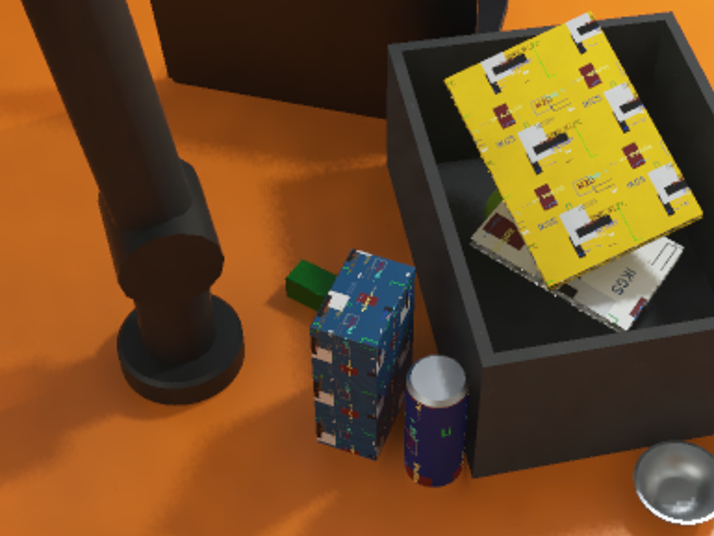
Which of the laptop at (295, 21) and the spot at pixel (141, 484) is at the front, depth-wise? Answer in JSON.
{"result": "spot at pixel (141, 484)"}
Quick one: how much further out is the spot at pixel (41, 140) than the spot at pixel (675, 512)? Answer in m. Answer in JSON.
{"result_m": 0.31}
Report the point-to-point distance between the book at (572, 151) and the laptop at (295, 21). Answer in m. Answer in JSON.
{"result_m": 0.35}
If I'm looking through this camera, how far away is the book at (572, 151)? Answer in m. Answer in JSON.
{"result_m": 1.23}
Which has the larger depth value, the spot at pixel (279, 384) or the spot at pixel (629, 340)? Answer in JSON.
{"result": "spot at pixel (279, 384)"}
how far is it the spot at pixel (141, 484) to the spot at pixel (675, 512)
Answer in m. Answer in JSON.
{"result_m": 0.47}
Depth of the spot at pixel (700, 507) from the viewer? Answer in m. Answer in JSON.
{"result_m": 1.18}
